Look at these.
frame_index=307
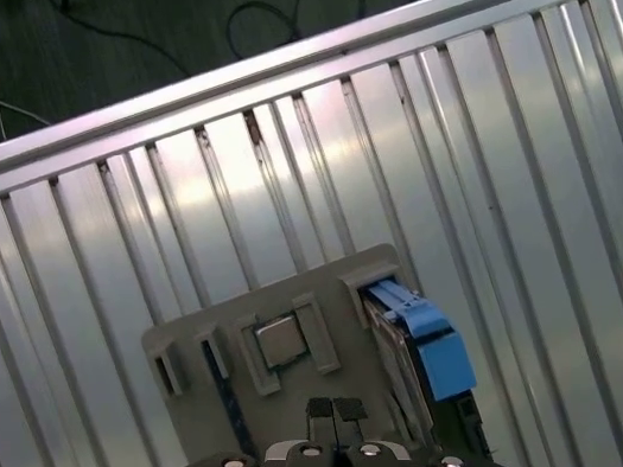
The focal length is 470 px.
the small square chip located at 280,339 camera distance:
35 centimeters
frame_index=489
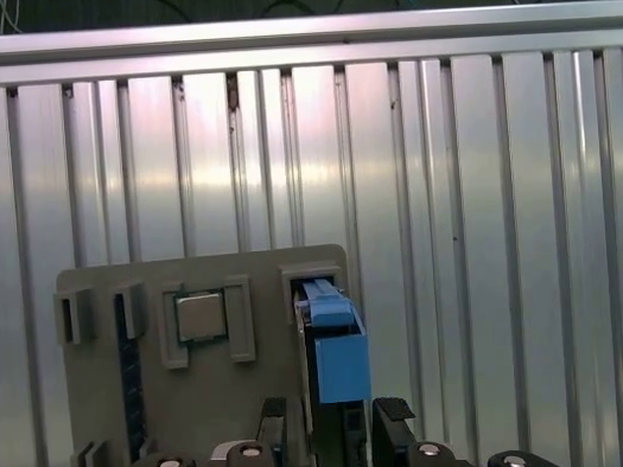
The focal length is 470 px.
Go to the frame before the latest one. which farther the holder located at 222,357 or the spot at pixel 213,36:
the spot at pixel 213,36
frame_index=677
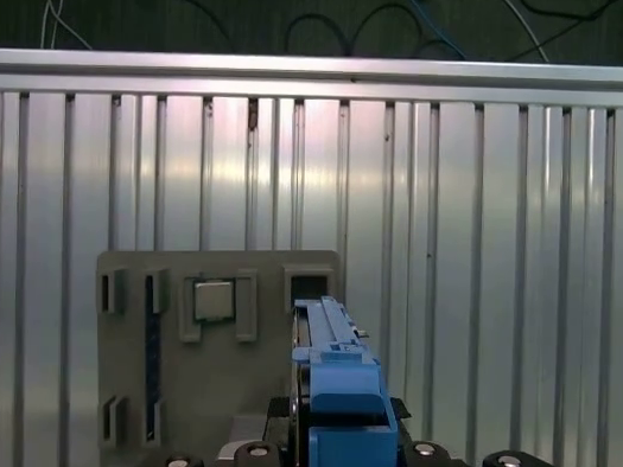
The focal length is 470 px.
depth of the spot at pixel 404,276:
42 centimeters
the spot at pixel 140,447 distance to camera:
40 centimeters
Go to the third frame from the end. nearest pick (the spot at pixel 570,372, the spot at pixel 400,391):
the spot at pixel 400,391
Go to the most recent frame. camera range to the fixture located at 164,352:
40 centimeters
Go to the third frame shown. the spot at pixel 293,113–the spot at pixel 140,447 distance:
32 centimeters
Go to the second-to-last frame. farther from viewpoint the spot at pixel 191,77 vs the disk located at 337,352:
the spot at pixel 191,77
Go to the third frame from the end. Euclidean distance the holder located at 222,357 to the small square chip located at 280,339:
4 centimeters
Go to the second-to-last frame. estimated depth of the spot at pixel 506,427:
36 centimeters
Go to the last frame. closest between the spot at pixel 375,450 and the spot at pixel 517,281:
the spot at pixel 375,450
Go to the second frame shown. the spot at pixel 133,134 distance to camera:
34 centimeters
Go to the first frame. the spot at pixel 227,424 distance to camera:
36 centimeters
